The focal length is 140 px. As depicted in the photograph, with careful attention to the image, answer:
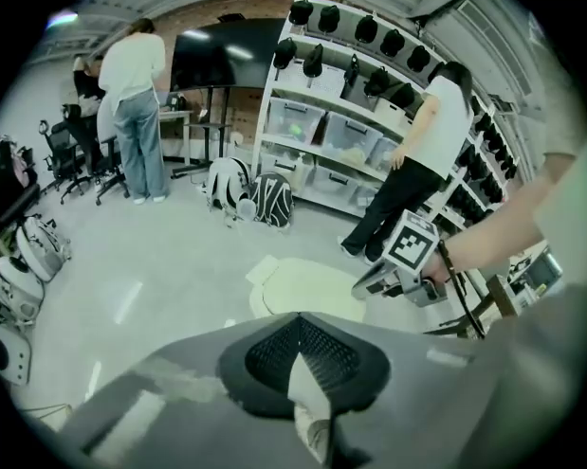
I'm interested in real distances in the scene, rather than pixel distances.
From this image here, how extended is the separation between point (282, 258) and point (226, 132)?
5.751 ft

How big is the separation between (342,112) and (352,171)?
52.8 cm

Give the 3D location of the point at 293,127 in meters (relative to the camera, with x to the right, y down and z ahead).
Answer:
(0.000, -0.846, 0.983)

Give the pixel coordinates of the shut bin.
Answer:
(304, 287)

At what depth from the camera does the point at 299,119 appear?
36.81 inches

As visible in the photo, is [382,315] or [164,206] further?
[164,206]

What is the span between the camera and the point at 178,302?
55.9cm

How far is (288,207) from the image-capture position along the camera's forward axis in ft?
3.42

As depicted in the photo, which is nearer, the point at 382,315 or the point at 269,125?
the point at 382,315

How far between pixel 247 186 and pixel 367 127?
98.8 centimetres

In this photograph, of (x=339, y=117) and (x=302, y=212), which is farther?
(x=302, y=212)

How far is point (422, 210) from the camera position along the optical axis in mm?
1249

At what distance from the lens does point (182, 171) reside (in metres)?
1.36

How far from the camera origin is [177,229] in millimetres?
867

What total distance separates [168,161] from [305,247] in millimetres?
2465

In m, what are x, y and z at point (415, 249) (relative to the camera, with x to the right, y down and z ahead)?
(0.182, 0.021, 0.175)

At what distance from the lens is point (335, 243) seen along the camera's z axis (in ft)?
3.90

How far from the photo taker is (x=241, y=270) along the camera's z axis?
2.618 ft
